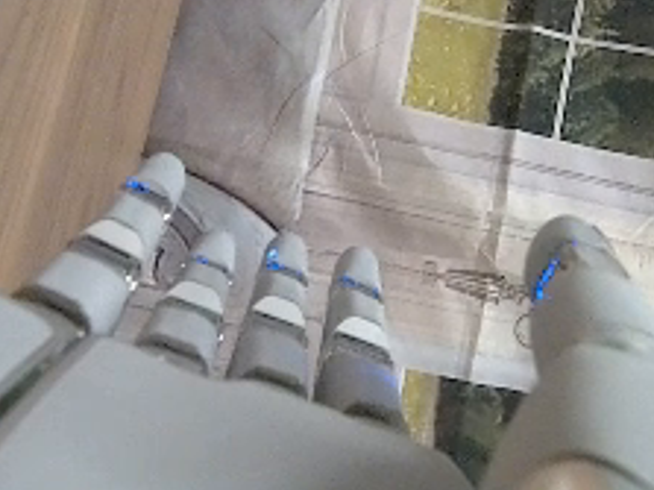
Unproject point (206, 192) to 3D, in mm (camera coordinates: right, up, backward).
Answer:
(-96, 39, -516)

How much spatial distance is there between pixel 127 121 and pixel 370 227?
0.669 feet

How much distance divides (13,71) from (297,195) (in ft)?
0.90

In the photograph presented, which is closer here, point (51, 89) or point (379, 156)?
point (51, 89)

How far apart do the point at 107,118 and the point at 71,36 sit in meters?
0.08

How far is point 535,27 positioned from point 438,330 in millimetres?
236

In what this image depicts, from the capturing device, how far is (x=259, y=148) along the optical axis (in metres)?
0.52

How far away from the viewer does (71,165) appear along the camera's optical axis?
0.36 meters

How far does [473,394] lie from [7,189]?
38.2 cm

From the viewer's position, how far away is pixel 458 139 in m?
0.52

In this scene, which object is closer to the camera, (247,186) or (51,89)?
(51,89)

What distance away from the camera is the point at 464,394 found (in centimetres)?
53.3

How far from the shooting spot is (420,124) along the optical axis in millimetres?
517

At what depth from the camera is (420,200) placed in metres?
0.52

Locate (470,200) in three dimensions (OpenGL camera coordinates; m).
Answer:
(0.113, 0.033, -0.518)

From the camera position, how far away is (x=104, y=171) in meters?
0.42

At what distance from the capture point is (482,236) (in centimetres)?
52.1

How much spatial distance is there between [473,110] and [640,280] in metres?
0.18

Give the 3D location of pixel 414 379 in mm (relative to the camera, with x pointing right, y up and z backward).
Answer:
(71, -101, -532)

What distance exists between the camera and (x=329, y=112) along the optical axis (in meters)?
0.52
